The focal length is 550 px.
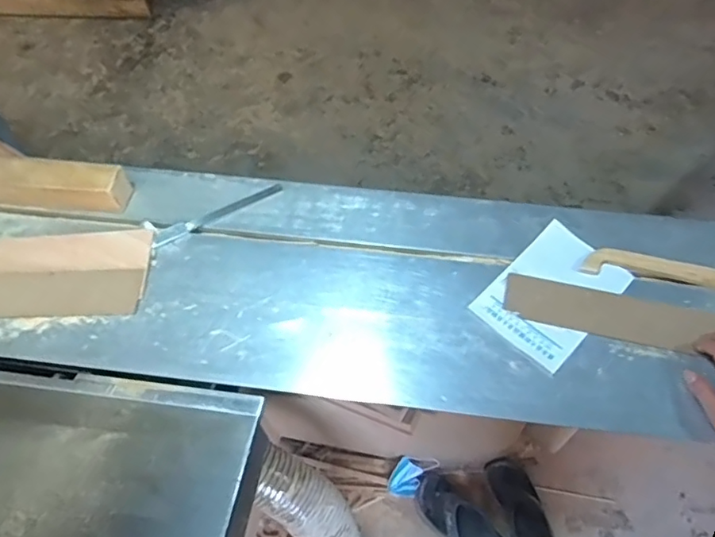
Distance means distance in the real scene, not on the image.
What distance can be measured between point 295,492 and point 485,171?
1.500 metres

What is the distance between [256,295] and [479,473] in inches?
38.79

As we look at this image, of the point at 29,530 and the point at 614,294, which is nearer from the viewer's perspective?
the point at 29,530

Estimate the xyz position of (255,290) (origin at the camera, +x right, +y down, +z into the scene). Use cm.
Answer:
(-14.7, 3.2, 81.0)

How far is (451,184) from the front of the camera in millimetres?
2132

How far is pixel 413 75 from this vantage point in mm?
2510

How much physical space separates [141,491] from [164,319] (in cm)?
22.9

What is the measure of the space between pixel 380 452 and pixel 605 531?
0.631 meters

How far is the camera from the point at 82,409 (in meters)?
0.730

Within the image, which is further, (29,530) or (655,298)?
(655,298)

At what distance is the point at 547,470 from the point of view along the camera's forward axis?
1488 mm

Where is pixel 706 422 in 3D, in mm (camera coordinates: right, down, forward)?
(433, 191, 652)

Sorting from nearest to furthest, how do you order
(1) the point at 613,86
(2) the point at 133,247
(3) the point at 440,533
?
(2) the point at 133,247, (3) the point at 440,533, (1) the point at 613,86

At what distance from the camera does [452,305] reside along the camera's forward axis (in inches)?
30.38

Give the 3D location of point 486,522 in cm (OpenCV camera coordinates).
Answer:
(33.4, 65.5, 139.9)

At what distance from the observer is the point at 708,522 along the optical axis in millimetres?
1401

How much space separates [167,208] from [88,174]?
12.5 centimetres

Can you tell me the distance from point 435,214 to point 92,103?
2.247 meters

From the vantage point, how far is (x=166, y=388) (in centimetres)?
74.0

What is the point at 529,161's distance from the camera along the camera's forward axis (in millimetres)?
2160

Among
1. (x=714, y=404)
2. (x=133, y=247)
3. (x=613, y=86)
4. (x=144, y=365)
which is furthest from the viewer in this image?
(x=613, y=86)

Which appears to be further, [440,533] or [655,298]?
[440,533]

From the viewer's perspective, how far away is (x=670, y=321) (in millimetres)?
748
